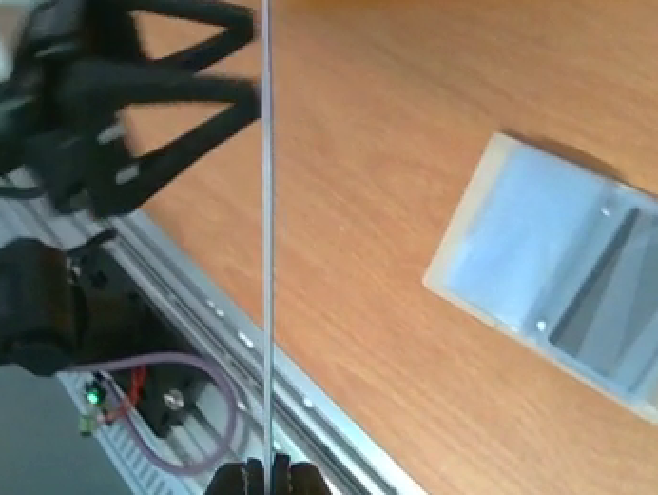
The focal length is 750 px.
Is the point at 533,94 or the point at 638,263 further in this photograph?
the point at 533,94

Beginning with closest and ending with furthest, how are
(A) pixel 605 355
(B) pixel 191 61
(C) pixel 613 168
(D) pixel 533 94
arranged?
(B) pixel 191 61 → (A) pixel 605 355 → (C) pixel 613 168 → (D) pixel 533 94

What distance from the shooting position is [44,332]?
501 mm

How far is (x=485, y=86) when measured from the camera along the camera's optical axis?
1.586 feet

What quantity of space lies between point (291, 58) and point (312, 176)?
10.4 cm

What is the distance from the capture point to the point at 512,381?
435mm

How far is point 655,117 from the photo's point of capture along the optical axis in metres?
0.420

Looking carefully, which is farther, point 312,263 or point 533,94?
point 312,263

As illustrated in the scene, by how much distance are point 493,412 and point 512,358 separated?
32 mm

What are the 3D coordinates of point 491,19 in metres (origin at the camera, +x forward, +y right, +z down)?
(0.491, 0.104, -0.147)

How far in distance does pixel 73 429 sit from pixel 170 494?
13.3 cm

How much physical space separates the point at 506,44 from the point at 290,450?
301 millimetres

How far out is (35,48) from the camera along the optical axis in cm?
29.4

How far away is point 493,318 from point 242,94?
0.220m

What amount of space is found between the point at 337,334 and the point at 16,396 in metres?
0.368

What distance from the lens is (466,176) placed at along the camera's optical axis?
477 mm

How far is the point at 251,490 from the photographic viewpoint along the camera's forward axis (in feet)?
0.272

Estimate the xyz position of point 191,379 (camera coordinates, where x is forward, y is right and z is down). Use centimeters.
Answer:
(57.2, -10.7, 10.2)

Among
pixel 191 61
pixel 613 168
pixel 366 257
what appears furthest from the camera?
pixel 366 257

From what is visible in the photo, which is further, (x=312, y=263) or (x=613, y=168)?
(x=312, y=263)

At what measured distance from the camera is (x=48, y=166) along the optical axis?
0.298 metres

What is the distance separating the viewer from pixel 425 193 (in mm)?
492

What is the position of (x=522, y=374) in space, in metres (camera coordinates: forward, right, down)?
(0.432, 0.108, 0.071)
